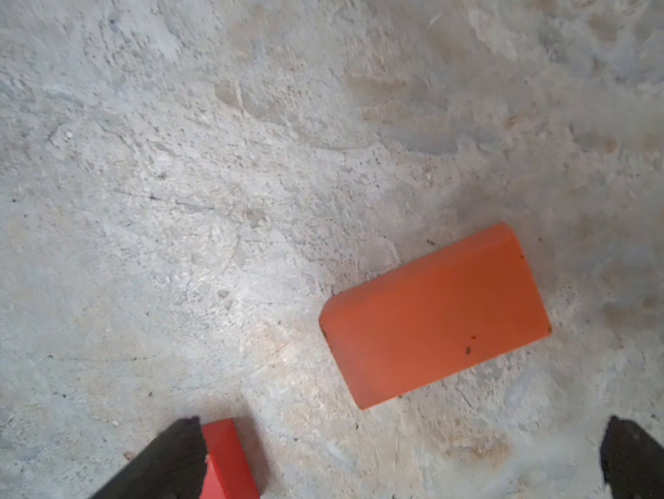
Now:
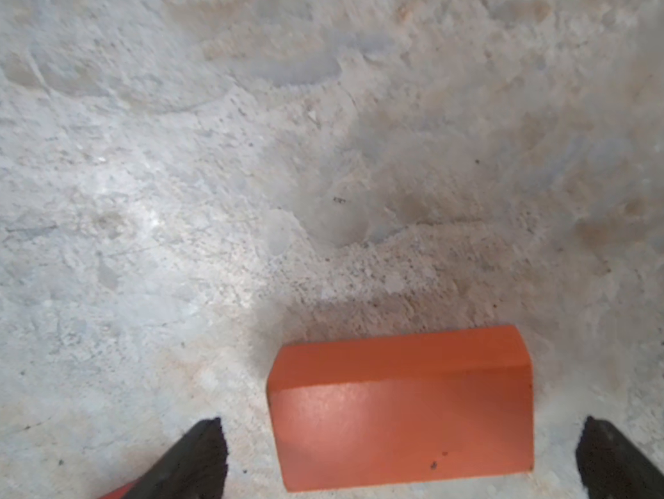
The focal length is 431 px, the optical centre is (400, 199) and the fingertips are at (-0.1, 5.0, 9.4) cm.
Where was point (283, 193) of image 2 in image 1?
[391, 227]
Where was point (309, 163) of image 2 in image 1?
[416, 210]
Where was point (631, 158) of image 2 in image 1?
[654, 265]
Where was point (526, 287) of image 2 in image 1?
[556, 343]
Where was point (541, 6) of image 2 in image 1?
[611, 142]
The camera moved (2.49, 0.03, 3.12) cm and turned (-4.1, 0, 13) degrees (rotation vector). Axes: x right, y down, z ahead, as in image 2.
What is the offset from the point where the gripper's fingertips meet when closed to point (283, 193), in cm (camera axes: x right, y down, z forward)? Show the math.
Same point in image 1: (391, 227)
Lens distortion: small
With the camera's turn undone = (391, 227) rotated by (4.1, 0, -13) degrees = (394, 198)
Disparity in x = 394 - 283 = 111 px
Pixels from centre = 394 - 400 = -6 px
Depth = (focal length * move right - pixels from centre * move ahead) / disparity = (431 * 2.49 - (-6) * 3.12) / 111 = (1073.19 - (-18.72)) / 111 = 1091.91 / 111 = 9.8 cm
Right of the camera = (x - centre x) * depth / focal length = (283 - 400) * 9.8 / 431 = -2.7 cm
Down from the camera = (y - centre y) * depth / focal length = (193 - 199) * 9.8 / 431 = -0.1 cm
Offset = (right, down, depth) - fingertips = (-2.7, -0.1, 9.8) - (-0.1, 5.0, 9.4) = (-2.6, -5.1, 0.4) cm
Would closing now pinch that exact spot? no
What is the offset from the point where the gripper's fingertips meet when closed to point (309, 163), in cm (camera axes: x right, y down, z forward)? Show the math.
Same point in image 1: (416, 210)
Lens distortion: small
With the camera's turn undone = (416, 210) rotated by (4.1, 0, -13) degrees = (415, 176)
Disparity in x = 415 - 309 = 106 px
Pixels from centre = 415 - 400 = 15 px
Depth = (focal length * move right - pixels from centre * move ahead) / disparity = (431 * 2.49 - 15 * 3.12) / 106 = (1073.19 - 46.8) / 106 = 1026.39 / 106 = 9.7 cm
Right of the camera = (x - centre x) * depth / focal length = (309 - 400) * 9.7 / 431 = -2.0 cm
Down from the camera = (y - centre y) * depth / focal length = (163 - 199) * 9.7 / 431 = -0.8 cm
Offset = (right, down, depth) - fingertips = (-2.0, -0.8, 9.7) - (-0.1, 5.0, 9.4) = (-1.9, -5.8, 0.3) cm
Would closing now pinch that exact spot? no
